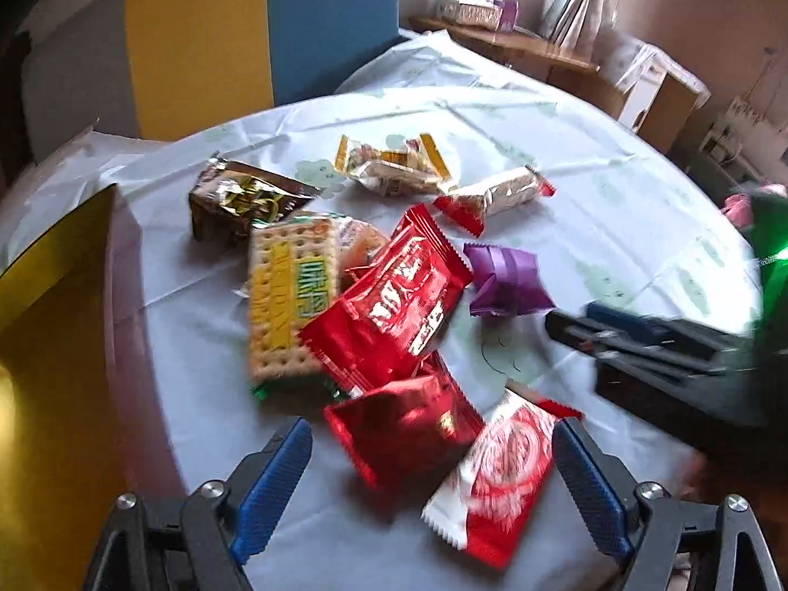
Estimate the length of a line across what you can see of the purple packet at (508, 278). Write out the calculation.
True span ≈ 4.5 cm
Edge pixels: (505, 247), (513, 317)
Apparent span = √((513 - 505)² + (317 - 247)²) = 70 px
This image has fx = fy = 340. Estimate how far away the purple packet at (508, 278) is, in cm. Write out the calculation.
Distance from the camera = focal length × true span / apparent span = 340 × 4.5 / 70 = 21.9 cm
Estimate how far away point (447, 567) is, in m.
0.140
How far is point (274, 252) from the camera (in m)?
0.180
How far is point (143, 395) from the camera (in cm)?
15.2
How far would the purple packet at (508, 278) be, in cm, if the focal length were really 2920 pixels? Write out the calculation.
Distance from the camera = focal length × true span / apparent span = 2920 × 4.5 / 70 = 187.7 cm
